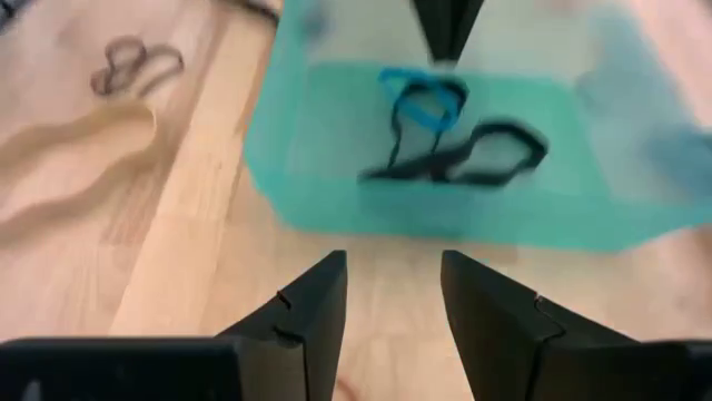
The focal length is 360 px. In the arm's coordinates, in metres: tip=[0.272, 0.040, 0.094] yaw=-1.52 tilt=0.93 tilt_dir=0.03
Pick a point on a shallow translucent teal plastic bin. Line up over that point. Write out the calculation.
Shallow translucent teal plastic bin: at (560, 71)
Where the gripper would land: (370, 341)
Gap right in the picture ≈ 0.175 m
Gap up in the picture ≈ 0.234 m
Picture right, in the arm's axes = (cos(yaw), sin(yaw)) = (cos(-1.52), sin(-1.52)) = (0.051, -0.999)
Picture up, in the arm's axes = (-sin(yaw), cos(yaw)) = (0.999, 0.051)
Move = gap right × picture right + gap up × picture up = 0.175 × (0.051, -0.999) + 0.234 × (0.999, 0.051) = (0.243, -0.163) m
Target = tip + move = (0.272, 0.040) + (0.243, -0.163) = (0.515, -0.123) m
Distance to move = √(0.243² + (-0.163)²) = 0.293 m
Already lined up (within 0.02 m)? 0.293 ≥ 0.02, so no
